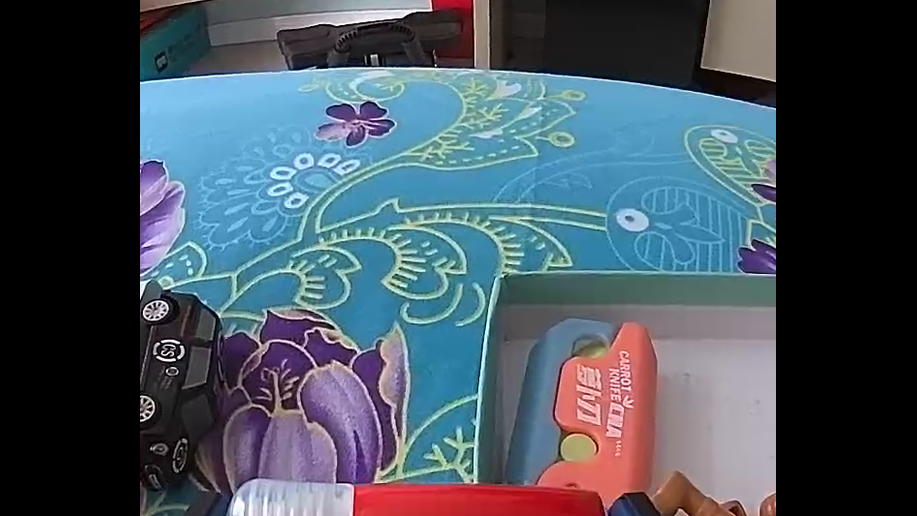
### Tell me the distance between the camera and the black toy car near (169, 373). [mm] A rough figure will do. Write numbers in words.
one hundred seventy-three millimetres

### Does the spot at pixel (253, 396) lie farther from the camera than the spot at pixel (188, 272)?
no

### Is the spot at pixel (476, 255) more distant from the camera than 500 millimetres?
no

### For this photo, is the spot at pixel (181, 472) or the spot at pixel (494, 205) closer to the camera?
the spot at pixel (181, 472)

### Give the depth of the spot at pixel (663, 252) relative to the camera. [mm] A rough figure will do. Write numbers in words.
two hundred forty-five millimetres

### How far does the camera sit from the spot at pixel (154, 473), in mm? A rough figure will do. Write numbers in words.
one hundred fifty-five millimetres

